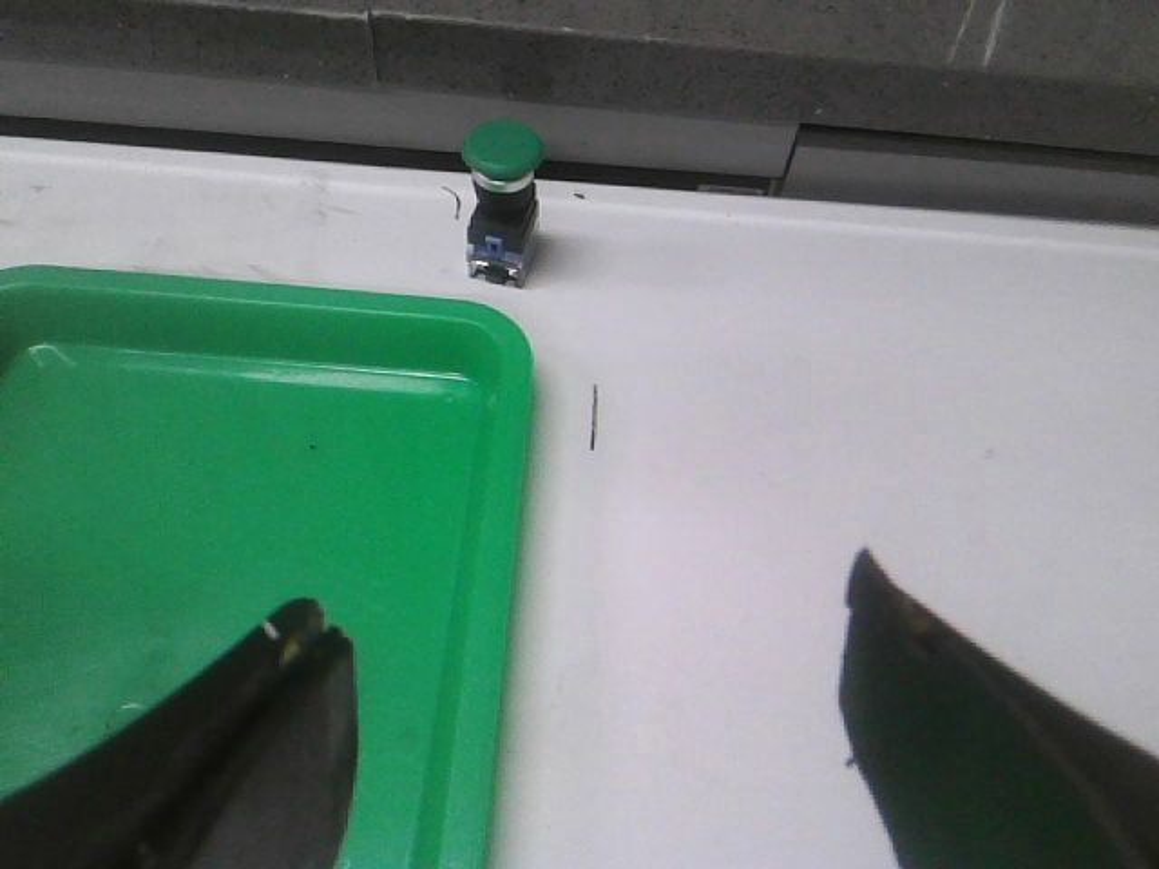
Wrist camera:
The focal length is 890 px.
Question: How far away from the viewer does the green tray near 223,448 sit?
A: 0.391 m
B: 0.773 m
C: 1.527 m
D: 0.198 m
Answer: A

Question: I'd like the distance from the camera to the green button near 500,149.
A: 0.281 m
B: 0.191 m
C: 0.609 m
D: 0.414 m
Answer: D

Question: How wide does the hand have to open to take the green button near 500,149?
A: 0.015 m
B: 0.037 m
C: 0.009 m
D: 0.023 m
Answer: B

